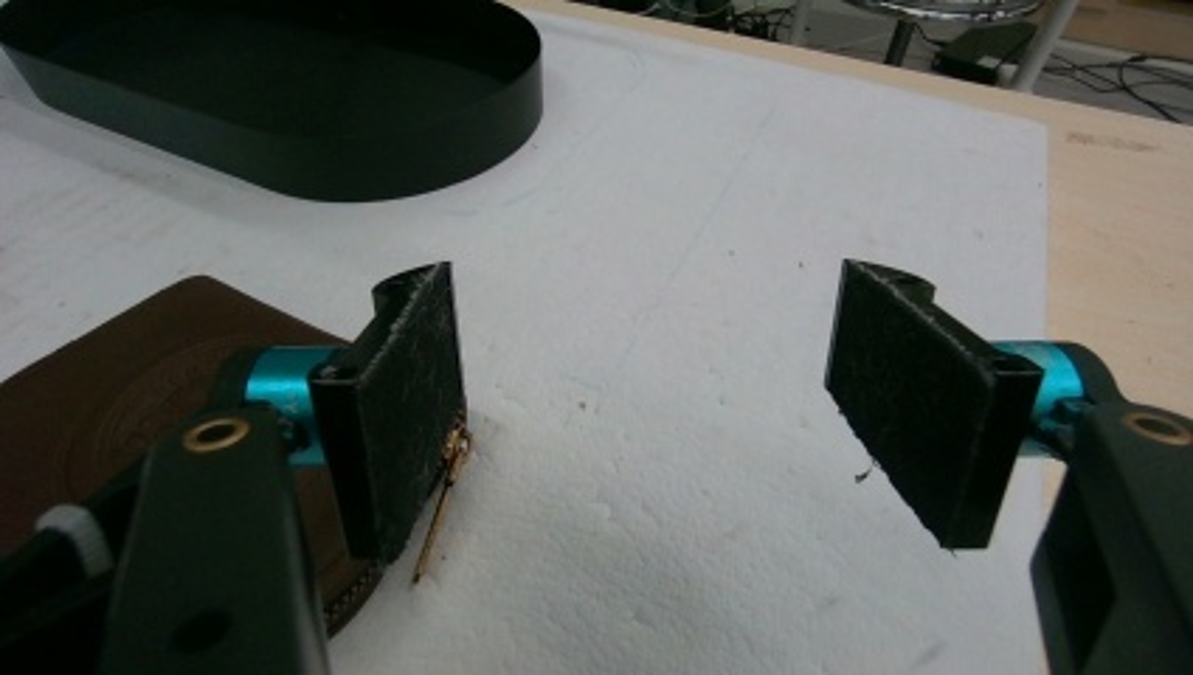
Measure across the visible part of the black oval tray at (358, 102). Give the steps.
Real size ≈ 24.2 cm
Opposite edges: (46, 101), (541, 101)
Apparent size = 541 - 46 = 495 px
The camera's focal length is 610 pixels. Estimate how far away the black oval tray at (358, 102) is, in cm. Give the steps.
Distance = focal length × real size / apparent size = 610 × 24.2 / 495 = 29.8 cm
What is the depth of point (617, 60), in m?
0.344
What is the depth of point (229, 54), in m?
0.343
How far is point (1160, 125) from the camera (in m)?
0.330
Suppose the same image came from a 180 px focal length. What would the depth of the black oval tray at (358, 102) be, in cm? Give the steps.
Distance = focal length × real size / apparent size = 180 × 24.2 / 495 = 8.8 cm
